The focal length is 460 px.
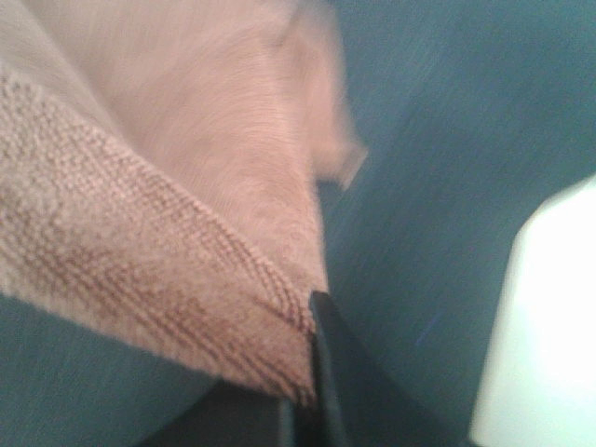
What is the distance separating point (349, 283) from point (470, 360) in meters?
0.06

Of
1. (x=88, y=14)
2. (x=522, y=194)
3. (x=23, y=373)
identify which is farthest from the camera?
(x=522, y=194)

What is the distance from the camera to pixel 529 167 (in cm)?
22.1

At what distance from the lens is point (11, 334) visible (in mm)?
133

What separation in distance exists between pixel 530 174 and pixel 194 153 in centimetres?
15.5

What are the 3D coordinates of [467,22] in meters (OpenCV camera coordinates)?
(0.082, -0.090, 0.228)

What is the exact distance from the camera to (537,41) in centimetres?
24.2

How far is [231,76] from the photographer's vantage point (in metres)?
0.18

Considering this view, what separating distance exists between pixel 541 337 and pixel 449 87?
0.12 meters

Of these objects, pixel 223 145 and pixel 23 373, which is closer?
pixel 23 373

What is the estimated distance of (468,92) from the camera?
0.719 ft

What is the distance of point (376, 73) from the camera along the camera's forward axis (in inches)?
7.92

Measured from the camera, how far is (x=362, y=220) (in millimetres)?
183

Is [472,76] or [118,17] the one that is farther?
[472,76]

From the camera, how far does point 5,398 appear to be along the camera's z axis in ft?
0.42

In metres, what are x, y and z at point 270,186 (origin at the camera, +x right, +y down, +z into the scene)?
(-0.010, -0.008, 0.173)

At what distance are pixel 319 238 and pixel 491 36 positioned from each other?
0.14 meters

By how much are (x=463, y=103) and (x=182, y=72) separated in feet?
0.41

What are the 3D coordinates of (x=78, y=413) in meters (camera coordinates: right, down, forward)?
(-0.063, 0.059, 0.135)

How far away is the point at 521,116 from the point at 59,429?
0.737 ft

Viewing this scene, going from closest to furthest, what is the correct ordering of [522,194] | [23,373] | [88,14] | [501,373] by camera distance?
[23,373] < [88,14] < [501,373] < [522,194]

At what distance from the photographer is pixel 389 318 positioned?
0.582ft

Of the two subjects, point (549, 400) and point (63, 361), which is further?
point (549, 400)
